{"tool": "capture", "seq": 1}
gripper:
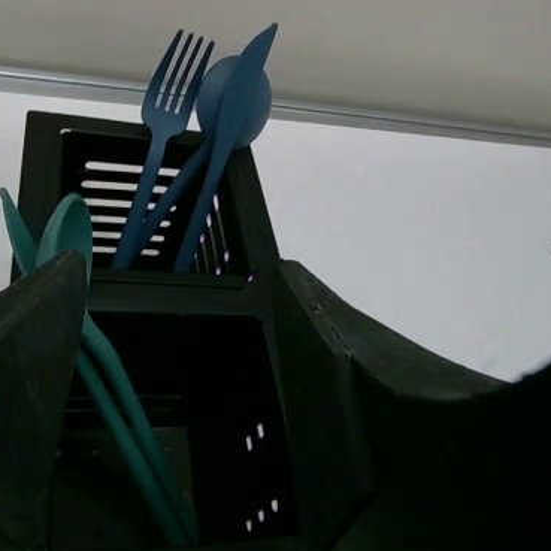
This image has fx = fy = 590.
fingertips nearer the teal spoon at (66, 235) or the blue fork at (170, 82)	The teal spoon.
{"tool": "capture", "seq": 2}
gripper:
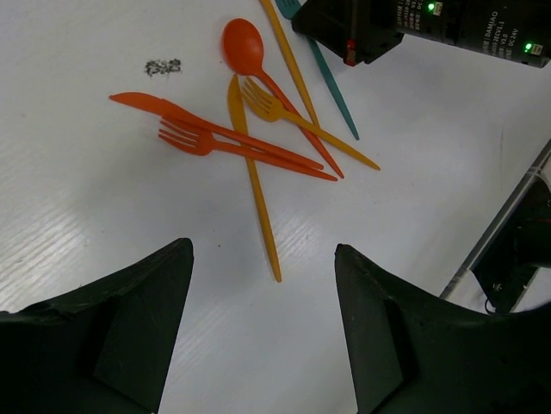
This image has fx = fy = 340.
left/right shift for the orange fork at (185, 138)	0.068 metres left.
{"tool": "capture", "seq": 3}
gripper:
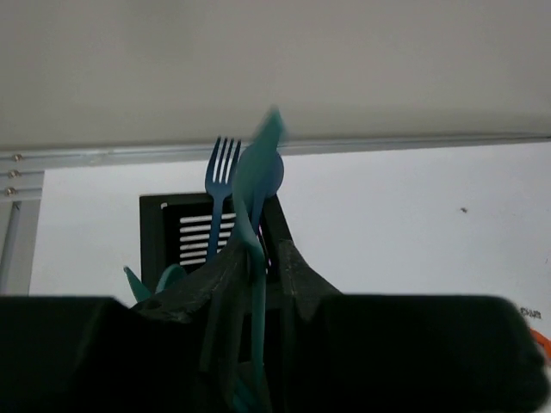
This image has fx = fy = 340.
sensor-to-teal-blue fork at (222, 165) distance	0.252 metres.
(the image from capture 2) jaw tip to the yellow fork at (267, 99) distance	0.191 metres.
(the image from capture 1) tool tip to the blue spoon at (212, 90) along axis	0.126 metres.
